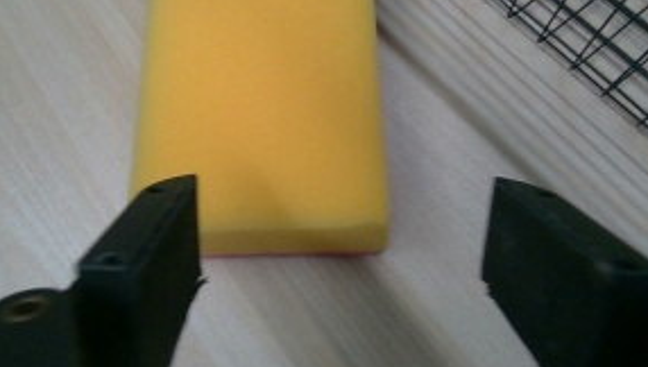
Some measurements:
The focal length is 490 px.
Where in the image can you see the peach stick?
No peach stick in view, so I can't say.
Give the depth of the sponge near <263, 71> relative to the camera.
5.4 in
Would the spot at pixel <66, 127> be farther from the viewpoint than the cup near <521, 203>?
I can't spot any cup.
